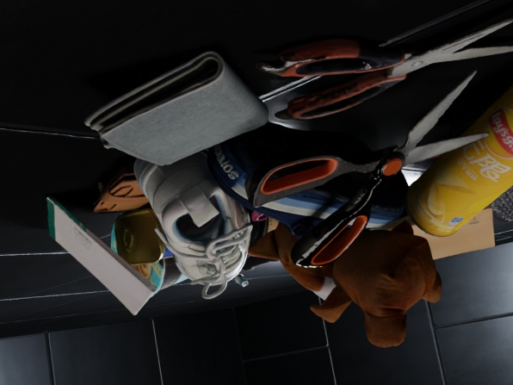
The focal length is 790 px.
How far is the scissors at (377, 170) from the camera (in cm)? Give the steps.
Edges: (251, 180), (474, 76)
Actual size parallel to the image plane ≈ 20.4 cm
Size in pixels = √((474 - 251)² + (180 - 76)²) = 246 px
Distance from the camera = focal length × actual size / size in pixels = 790 × 20.4 / 246 = 65.5 cm
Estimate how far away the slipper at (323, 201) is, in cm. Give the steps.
Edges: (207, 163), (406, 191)
Actual size parallel to the image plane ≈ 18.9 cm
Size in pixels = √((406 - 207)² + (191 - 163)²) = 201 px
Distance from the camera = focal length × actual size / size in pixels = 790 × 18.9 / 201 = 74.3 cm
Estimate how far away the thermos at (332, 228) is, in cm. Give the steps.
Edges: (254, 207), (407, 189)
Actual size parallel to the image plane ≈ 20.1 cm
Size in pixels = √((407 - 254)² + (207 - 189)²) = 154 px
Distance from the camera = focal length × actual size / size in pixels = 790 × 20.1 / 154 = 103.1 cm
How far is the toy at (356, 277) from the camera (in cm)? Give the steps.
Edges: (249, 254), (431, 254)
Actual size parallel to the image plane ≈ 19.3 cm
Size in pixels = 431 - 249 = 182 px
Distance from the camera = focal length × actual size / size in pixels = 790 × 19.3 / 182 = 83.8 cm
